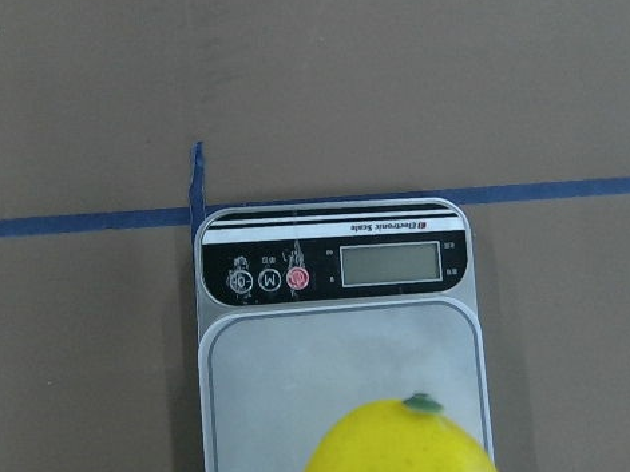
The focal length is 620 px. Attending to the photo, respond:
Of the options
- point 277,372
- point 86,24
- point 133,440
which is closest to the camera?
point 277,372

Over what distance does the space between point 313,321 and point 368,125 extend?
12.0 centimetres

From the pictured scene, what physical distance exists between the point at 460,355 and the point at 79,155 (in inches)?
9.05

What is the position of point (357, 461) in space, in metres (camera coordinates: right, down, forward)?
(0.010, 0.055, 0.150)

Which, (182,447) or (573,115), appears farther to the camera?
(573,115)

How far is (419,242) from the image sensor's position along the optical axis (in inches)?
13.00

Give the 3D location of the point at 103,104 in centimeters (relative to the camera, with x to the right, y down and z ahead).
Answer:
(-11.5, -7.1, 35.2)

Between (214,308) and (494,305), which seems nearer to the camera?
(214,308)

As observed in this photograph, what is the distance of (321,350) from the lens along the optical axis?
1.018 feet

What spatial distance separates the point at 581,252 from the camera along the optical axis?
0.357 m

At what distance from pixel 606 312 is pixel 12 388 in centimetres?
33.3

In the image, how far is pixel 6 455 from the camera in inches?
13.07

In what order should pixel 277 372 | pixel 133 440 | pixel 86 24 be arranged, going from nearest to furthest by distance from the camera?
1. pixel 277 372
2. pixel 133 440
3. pixel 86 24

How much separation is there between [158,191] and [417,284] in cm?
15.0

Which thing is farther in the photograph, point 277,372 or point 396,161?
point 396,161

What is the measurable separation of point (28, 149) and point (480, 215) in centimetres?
25.2

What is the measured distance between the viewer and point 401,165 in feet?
1.170

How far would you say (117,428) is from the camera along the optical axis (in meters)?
0.335

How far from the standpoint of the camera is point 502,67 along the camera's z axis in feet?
1.201

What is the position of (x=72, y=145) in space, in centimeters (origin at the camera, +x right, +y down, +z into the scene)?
(-13.0, -4.9, 35.0)

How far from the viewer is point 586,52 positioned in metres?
0.370

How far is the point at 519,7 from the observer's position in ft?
1.216

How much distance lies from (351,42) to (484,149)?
3.90 inches
